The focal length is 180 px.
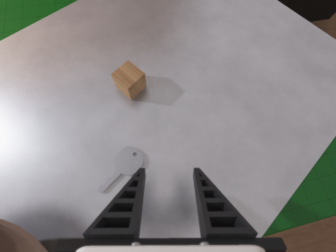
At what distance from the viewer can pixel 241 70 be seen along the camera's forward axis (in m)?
0.229

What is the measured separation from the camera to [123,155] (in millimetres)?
182

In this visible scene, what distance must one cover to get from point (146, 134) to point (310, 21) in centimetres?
159.6

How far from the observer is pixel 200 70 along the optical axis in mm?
226

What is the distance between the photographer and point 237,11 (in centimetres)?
26.4

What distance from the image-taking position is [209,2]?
0.268 meters

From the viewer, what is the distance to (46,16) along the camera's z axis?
9.58 inches

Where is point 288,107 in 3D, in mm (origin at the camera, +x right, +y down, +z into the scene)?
(144, -22, 214)

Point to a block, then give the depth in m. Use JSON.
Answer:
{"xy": [129, 80], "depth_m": 0.186}

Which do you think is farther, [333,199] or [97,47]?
[97,47]

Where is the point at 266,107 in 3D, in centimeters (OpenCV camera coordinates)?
(11.7, -2.2, 21.3)

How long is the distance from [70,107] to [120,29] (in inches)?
4.96

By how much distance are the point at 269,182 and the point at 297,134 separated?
0.219ft

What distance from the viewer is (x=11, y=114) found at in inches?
7.64

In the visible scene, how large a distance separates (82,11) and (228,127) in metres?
0.252

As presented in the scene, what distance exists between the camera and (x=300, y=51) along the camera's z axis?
9.64 inches

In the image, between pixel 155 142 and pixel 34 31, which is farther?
pixel 34 31

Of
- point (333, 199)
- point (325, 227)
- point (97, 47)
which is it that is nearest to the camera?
point (333, 199)
